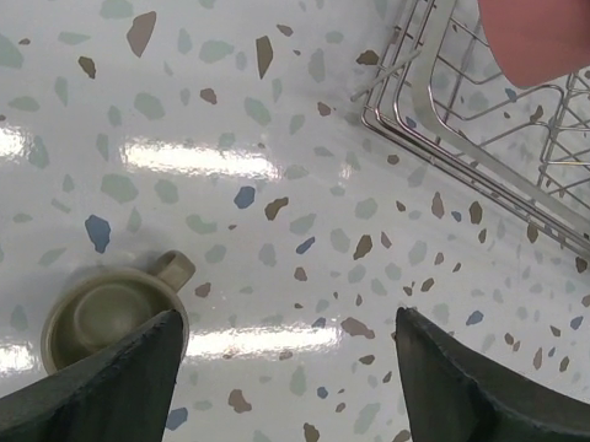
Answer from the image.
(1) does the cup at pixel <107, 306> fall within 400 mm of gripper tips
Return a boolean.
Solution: True
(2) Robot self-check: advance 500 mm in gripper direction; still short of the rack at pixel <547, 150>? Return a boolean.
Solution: False
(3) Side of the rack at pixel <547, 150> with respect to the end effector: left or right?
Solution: Right.
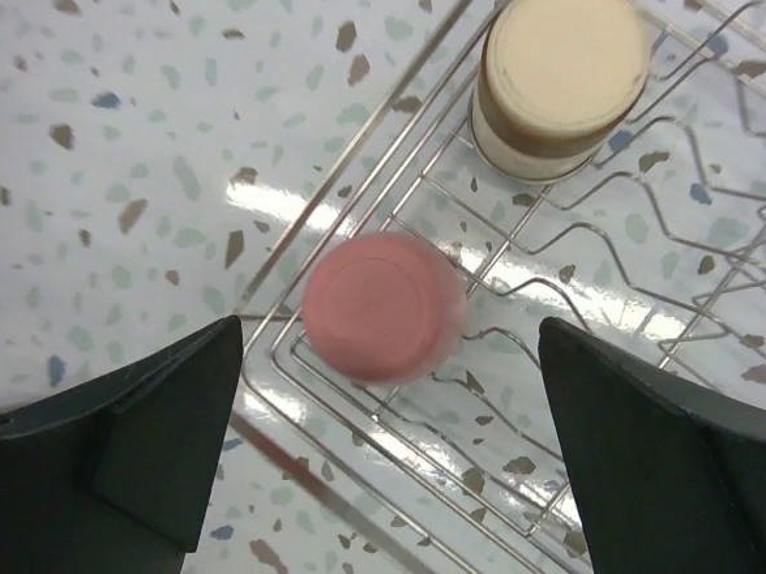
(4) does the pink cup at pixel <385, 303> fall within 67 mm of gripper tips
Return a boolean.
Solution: True
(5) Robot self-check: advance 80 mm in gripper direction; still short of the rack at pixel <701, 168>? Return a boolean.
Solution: True
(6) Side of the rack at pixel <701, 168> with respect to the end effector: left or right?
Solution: Right.
